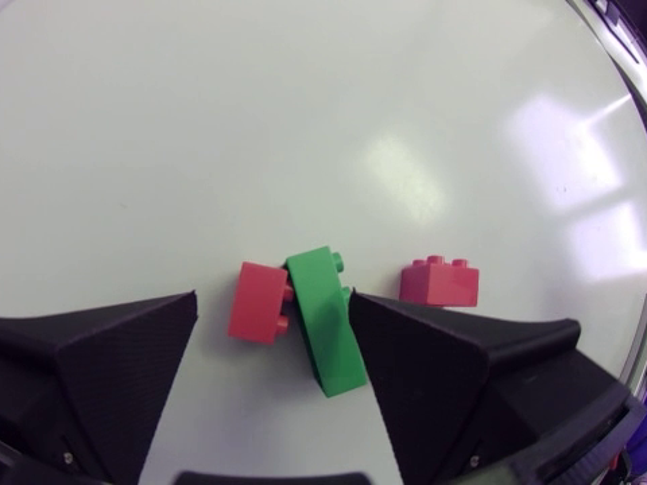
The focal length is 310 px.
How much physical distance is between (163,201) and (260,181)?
54 millimetres

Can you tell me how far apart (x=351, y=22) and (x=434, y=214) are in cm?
15.7

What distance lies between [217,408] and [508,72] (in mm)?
349

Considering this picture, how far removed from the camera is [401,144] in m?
0.18

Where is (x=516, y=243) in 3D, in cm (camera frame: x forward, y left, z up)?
(18.7, -13.9, -0.3)

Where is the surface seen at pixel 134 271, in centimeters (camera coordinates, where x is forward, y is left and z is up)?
(13.9, 9.9, -1.7)

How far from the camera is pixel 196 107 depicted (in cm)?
15.8

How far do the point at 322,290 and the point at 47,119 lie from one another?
0.716ft

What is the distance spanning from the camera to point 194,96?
6.27 inches

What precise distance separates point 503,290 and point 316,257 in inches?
5.43

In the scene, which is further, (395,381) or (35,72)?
(35,72)

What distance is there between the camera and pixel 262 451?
138 millimetres

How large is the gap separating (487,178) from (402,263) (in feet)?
0.30

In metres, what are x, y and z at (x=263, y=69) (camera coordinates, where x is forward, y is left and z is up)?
(0.170, 0.035, 0.110)

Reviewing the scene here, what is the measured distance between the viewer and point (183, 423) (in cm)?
13.2

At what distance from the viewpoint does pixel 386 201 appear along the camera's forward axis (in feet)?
0.56

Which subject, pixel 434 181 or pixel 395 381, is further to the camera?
pixel 434 181

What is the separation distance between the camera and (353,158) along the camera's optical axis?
171 millimetres

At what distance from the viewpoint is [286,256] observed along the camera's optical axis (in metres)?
0.16

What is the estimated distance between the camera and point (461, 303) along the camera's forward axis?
14.3 cm
